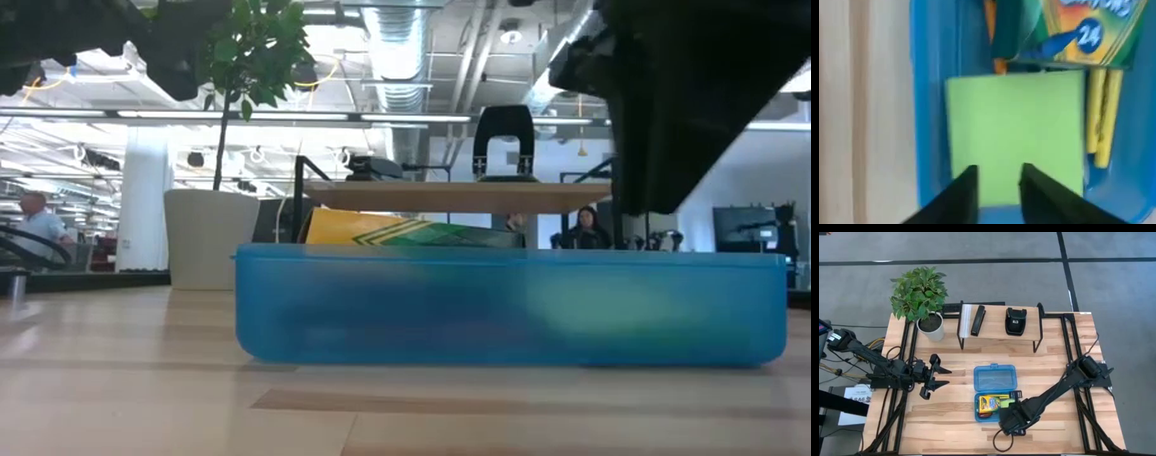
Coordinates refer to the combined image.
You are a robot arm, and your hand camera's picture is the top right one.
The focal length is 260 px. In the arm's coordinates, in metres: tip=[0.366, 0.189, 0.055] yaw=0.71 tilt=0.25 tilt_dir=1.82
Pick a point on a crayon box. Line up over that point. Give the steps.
Crayon box: at (1083, 23)
Going straight down, the gripper lands at: (987, 157)
Error right in the image ≈ 0.038 m
Error up in the image ≈ 0.066 m
Image right, in the arm's axes = (cos(yaw), sin(yaw)) = (cos(0.71), sin(0.71)) = (0.758, 0.652)
Image up, in the arm's axes = (-sin(yaw), cos(yaw)) = (-0.652, 0.758)
Move = error right * image right + error up * image up = 0.038 * (0.758, 0.652) + 0.066 * (-0.652, 0.758) = (-0.014, 0.075) m
New position = tip + move = (0.366, 0.189) + (-0.014, 0.075) = (0.352, 0.264) m
Distance to move = sqrt((-0.014)^2 + 0.075^2) = 0.076 m
Already lined up (within 0.02 m)? 0.076 >= 0.02, so no
